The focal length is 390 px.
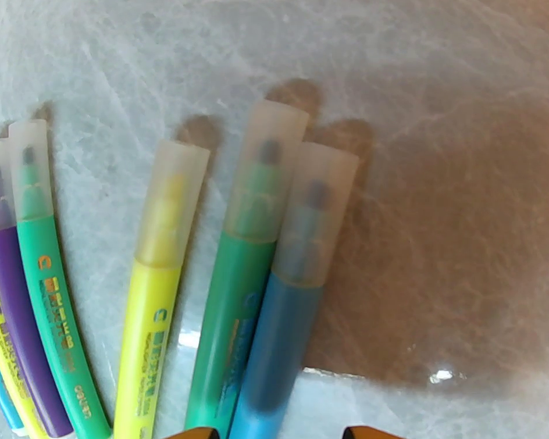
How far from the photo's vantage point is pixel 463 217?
10.0 centimetres

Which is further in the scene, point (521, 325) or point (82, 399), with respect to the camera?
point (82, 399)

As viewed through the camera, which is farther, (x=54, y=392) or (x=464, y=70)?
(x=54, y=392)

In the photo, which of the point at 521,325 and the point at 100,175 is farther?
the point at 100,175

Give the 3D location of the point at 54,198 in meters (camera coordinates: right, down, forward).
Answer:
(-0.080, -0.009, 0.126)

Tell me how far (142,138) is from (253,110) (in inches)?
1.46

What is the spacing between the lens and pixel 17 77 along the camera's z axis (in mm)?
125

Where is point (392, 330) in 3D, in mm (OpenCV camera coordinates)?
(35, 32, 108)

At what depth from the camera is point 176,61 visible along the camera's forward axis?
0.363ft

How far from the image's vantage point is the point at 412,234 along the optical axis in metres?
0.103

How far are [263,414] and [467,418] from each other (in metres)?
0.069

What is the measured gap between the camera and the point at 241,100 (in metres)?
0.108

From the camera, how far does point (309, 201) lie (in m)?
0.101

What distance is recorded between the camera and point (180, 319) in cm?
12.1

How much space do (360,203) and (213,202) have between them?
42mm

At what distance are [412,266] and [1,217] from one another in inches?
5.77

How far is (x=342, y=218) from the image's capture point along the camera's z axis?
0.348 feet

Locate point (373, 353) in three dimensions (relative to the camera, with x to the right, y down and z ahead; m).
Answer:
(0.030, 0.040, 0.110)

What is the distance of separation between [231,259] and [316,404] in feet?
0.187

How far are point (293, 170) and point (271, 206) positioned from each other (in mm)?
12

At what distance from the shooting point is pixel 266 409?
104 millimetres
